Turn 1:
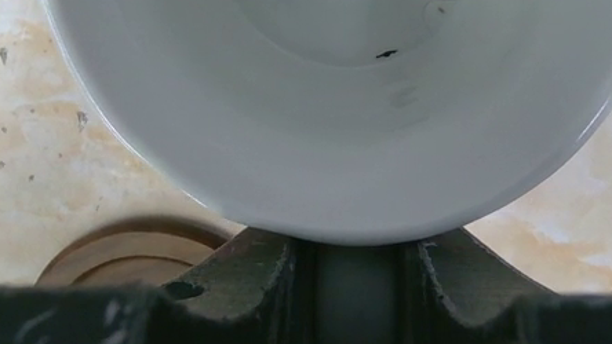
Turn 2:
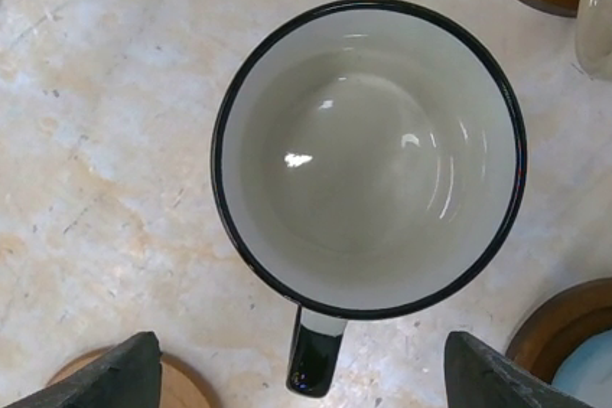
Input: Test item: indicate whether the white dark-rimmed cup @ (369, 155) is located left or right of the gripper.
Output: Right
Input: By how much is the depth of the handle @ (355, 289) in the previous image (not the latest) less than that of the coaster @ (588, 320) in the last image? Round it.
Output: 0.18 m
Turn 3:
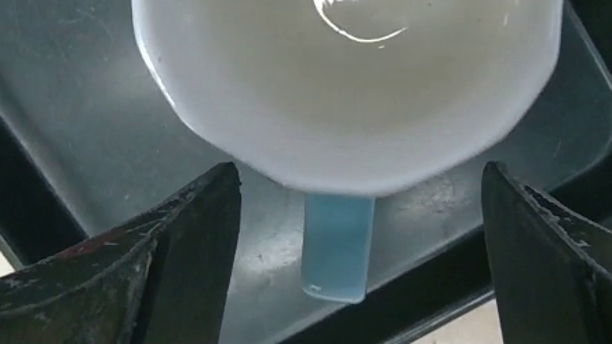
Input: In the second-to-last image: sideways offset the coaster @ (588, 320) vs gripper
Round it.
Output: Right by 0.12 m
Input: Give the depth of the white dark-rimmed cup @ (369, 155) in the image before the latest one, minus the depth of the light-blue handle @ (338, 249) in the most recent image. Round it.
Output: 0.14 m
